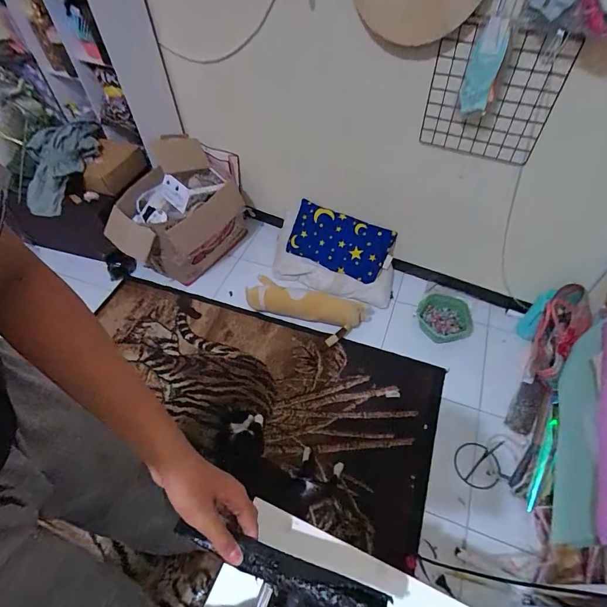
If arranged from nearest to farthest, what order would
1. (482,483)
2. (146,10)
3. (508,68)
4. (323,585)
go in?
(323,585) < (508,68) < (482,483) < (146,10)

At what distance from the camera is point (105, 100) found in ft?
4.699

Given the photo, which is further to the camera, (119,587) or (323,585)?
(119,587)

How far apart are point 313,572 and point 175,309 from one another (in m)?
1.363

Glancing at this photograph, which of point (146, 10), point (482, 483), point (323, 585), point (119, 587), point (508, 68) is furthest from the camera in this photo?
point (146, 10)

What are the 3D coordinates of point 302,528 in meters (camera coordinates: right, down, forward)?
(-0.001, 0.323, 0.528)

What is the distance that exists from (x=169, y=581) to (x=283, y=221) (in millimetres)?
1462

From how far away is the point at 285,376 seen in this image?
1434 mm

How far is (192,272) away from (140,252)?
242mm

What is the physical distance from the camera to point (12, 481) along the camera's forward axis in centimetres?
49.5

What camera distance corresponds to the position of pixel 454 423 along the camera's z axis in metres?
1.313

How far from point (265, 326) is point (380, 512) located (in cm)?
80.9

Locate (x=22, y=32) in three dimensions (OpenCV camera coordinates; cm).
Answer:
(-105.9, -102.2, 138.3)

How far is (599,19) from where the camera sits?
81.3cm

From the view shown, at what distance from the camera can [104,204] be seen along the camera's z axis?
5.111 feet

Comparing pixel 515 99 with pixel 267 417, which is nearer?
pixel 515 99

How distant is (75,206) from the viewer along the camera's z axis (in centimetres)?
155.4

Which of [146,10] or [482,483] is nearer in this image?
[482,483]

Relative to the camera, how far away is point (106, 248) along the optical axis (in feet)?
5.347

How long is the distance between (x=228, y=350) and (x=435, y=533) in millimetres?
955

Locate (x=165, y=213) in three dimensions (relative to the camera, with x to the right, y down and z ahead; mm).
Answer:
(-547, -356, 1453)

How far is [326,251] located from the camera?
164.7cm

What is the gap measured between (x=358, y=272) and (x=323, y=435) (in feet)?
2.311
